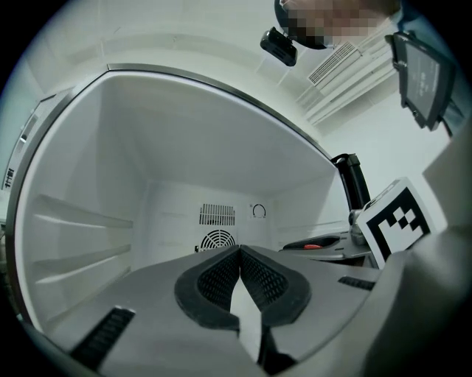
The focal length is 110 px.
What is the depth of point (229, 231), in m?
0.26
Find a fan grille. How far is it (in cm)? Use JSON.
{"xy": [217, 239], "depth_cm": 23.6}
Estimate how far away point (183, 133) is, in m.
0.12
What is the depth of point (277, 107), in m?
1.26
